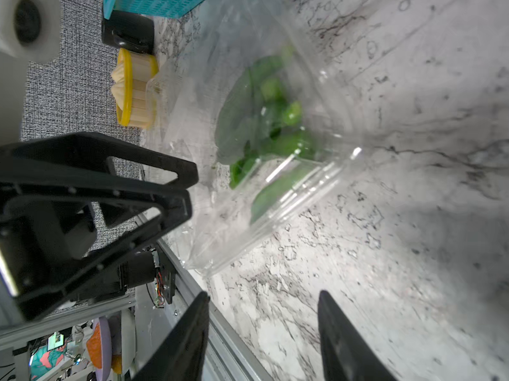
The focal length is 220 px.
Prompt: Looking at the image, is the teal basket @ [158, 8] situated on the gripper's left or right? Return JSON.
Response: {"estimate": "left"}

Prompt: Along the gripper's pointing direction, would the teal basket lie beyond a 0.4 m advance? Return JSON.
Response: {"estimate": false}

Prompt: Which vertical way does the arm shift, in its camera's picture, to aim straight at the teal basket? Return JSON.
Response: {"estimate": "up"}

